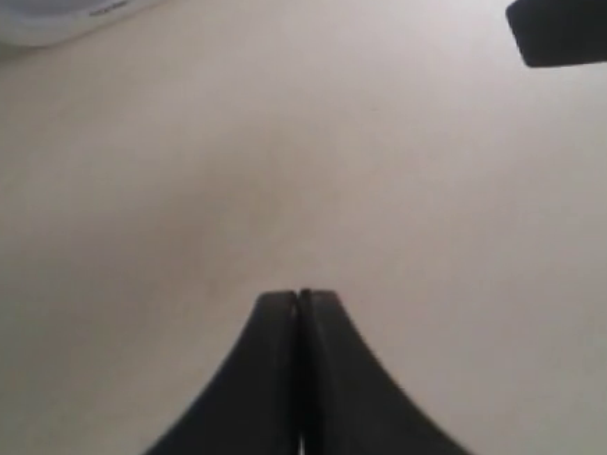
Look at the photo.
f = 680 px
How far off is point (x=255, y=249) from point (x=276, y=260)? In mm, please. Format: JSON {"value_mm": 9}
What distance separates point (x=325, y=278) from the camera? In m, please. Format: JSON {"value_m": 0.248}
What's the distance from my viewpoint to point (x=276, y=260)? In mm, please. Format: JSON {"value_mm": 239}
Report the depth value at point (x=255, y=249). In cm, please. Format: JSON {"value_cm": 23.6}
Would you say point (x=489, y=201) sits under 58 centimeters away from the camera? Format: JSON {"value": true}
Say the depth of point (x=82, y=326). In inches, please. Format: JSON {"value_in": 8.3}
